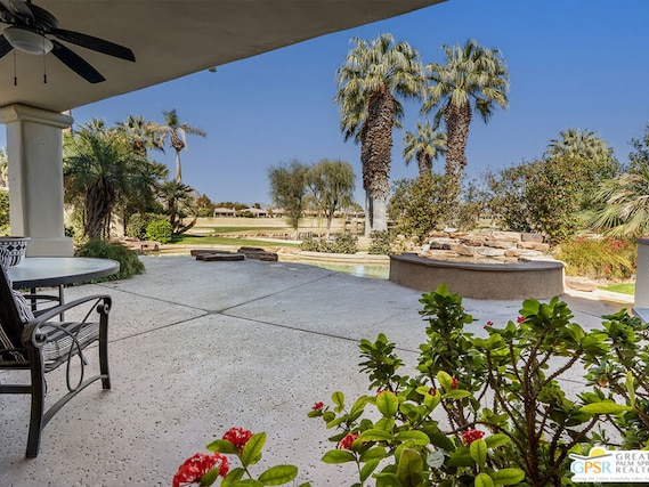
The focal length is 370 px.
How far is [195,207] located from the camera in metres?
19.7

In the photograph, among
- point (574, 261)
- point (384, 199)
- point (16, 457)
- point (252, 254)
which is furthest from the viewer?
point (384, 199)

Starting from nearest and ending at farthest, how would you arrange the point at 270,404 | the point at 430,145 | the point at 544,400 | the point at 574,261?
the point at 544,400 < the point at 270,404 < the point at 574,261 < the point at 430,145

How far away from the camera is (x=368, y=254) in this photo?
12851mm

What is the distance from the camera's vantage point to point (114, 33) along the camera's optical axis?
330cm

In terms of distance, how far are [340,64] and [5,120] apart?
12051mm

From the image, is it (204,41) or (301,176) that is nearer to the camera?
(204,41)

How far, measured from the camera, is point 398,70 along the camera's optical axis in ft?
45.6

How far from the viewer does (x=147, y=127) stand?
21.0 metres

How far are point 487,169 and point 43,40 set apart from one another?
10676 mm

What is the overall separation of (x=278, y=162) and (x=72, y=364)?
15.6 metres

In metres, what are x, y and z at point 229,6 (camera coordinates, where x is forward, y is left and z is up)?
(2.83, 0.73, 1.83)

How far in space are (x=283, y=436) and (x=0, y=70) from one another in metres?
4.97

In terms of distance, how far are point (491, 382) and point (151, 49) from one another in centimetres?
410

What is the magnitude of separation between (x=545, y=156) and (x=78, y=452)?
11971 mm

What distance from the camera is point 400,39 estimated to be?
14008mm

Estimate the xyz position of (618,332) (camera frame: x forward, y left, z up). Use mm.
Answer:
(864, -660, -200)

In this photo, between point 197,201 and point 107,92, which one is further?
point 197,201

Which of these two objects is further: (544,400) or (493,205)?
(493,205)

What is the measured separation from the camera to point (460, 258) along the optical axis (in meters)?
5.95

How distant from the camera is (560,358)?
2593 millimetres

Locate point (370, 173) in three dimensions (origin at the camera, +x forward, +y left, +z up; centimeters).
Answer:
(1496, -180, 279)

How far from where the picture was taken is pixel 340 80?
14718 mm
